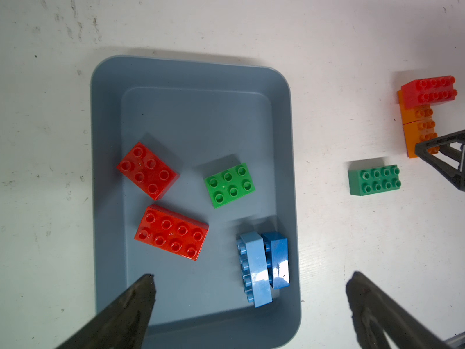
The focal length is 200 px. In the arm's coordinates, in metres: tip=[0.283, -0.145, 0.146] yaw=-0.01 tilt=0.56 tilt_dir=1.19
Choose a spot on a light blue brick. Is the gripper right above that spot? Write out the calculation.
Light blue brick: pixel (249, 242)
Where the gripper would land: (227, 224)
Offset right in the picture ≈ 0.020 m
Offset up in the picture ≈ -0.013 m
Picture right, in the arm's axes = (cos(yaw), sin(yaw)) = (cos(-0.01), sin(-0.01)) = (1.000, -0.010)
Picture up, in the arm's axes = (-sin(yaw), cos(yaw)) = (0.010, 1.000)
Move = offset right × picture right + offset up × picture up = 0.020 × (1.000, -0.010) + (-0.013) × (0.010, 1.000) = (0.020, -0.013) m
New position = tip + move = (0.283, -0.145) + (0.020, -0.013) = (0.303, -0.158) m
Distance to move = √(0.020² + (-0.013)²) = 0.024 m
Lined up (within 0.02 m)? 0.024 ≥ 0.02, so no
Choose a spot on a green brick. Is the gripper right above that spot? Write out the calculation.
Green brick: pixel (230, 184)
Where the gripper would land: (227, 224)
Offset right in the picture ≈ 0.002 m
Offset up in the picture ≈ 0.043 m
Picture right, in the arm's axes = (cos(yaw), sin(yaw)) = (cos(-0.01), sin(-0.01)) = (1.000, -0.010)
Picture up, in the arm's axes = (-sin(yaw), cos(yaw)) = (0.010, 1.000)
Move = offset right × picture right + offset up × picture up = 0.002 × (1.000, -0.010) + 0.043 × (0.010, 1.000) = (0.002, 0.043) m
New position = tip + move = (0.283, -0.145) + (0.002, 0.043) = (0.285, -0.102) m
Distance to move = √(0.002² + 0.043²) = 0.043 m
Lined up (within 0.02 m)? 0.043 ≥ 0.02, so no
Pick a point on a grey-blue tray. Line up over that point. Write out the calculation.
Grey-blue tray: pixel (208, 114)
Where the gripper would land: (227, 224)
Offset right in the picture ≈ -0.021 m
Offset up in the picture ≈ 0.120 m
Picture right, in the arm's axes = (cos(yaw), sin(yaw)) = (cos(-0.01), sin(-0.01)) = (1.000, -0.010)
Picture up, in the arm's axes = (-sin(yaw), cos(yaw)) = (0.010, 1.000)
Move = offset right × picture right + offset up × picture up = -0.021 × (1.000, -0.010) + 0.120 × (0.010, 1.000) = (-0.020, 0.120) m
New position = tip + move = (0.283, -0.145) + (-0.020, 0.120) = (0.263, -0.025) m
Distance to move = √((-0.020)² + 0.120²) = 0.122 m
Lined up already (within 0.02 m)? 0.122 ≥ 0.02, so no
